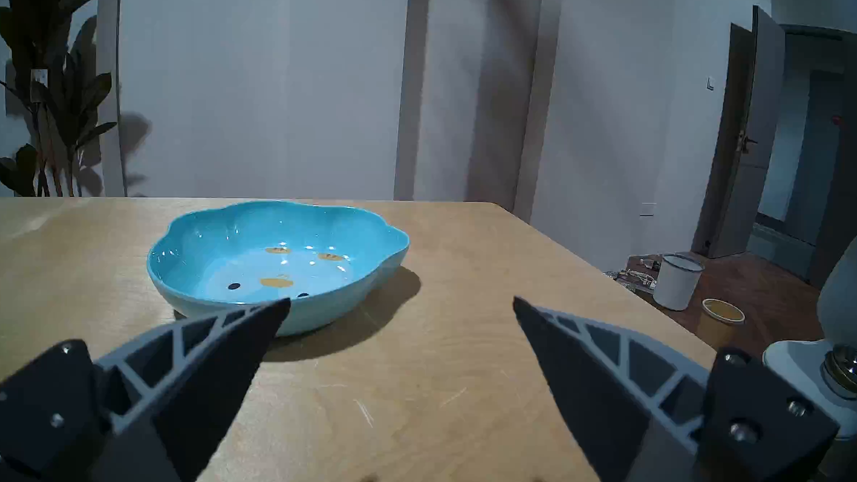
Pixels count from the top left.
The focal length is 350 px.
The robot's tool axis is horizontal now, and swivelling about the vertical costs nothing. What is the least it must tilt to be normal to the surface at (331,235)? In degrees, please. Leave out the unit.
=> 25
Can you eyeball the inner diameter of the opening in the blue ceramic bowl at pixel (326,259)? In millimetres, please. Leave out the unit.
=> 217
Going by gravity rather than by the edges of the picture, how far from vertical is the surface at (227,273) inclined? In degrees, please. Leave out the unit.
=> 89
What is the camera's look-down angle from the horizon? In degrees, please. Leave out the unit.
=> 22
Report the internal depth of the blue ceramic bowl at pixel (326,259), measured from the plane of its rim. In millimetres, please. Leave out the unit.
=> 48
